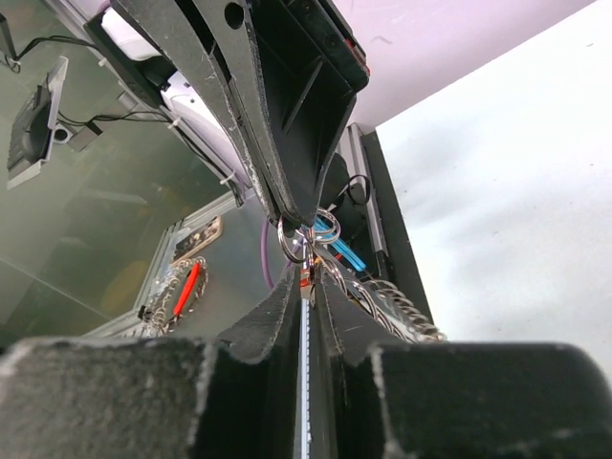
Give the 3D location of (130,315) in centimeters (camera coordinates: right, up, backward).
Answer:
(-39.5, -18.3, -81.6)

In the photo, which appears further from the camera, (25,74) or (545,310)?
(25,74)

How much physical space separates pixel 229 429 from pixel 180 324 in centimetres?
66.9

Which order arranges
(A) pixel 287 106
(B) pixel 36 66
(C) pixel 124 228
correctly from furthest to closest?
(C) pixel 124 228
(B) pixel 36 66
(A) pixel 287 106

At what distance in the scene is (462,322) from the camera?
37.5 centimetres

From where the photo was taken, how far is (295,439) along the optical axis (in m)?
0.391

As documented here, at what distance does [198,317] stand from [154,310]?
12.7cm

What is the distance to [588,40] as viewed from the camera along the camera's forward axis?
1.737 ft

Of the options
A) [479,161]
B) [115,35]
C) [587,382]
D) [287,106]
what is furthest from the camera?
[479,161]

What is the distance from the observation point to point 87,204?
1.124 metres

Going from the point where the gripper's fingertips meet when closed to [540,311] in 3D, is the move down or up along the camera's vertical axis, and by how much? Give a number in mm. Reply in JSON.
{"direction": "down", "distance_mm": 56}

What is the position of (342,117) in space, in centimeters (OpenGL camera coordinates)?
(1.5, 5.4, -17.7)

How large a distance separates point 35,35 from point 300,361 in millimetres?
736

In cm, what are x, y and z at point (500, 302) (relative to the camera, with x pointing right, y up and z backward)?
(18.7, -7.0, -36.6)

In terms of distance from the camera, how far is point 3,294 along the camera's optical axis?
1082 millimetres

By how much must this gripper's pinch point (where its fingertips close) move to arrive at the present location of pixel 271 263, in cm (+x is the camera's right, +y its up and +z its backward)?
(-6.4, -3.5, -47.2)

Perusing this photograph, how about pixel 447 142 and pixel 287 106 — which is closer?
pixel 287 106

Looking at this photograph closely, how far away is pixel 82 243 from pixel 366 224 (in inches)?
39.64

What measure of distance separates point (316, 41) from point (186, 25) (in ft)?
0.183

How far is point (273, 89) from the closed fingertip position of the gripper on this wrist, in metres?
0.077

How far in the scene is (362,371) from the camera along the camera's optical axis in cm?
4.2

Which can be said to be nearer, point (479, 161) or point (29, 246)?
point (479, 161)

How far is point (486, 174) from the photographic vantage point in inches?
18.99

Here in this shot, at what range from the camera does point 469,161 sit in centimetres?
51.4

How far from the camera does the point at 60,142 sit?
0.732 m

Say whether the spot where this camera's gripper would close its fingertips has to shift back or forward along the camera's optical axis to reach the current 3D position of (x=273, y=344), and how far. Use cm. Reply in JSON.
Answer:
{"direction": "back", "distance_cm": 7.5}

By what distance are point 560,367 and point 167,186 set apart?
1.132 metres
